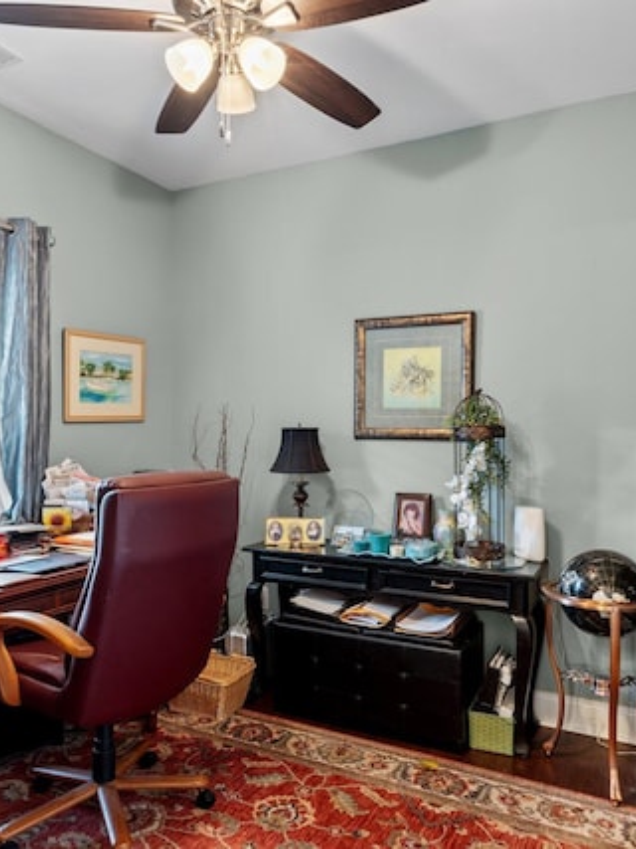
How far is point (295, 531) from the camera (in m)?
3.27
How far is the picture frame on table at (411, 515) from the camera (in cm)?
322.4
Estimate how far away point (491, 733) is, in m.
2.71
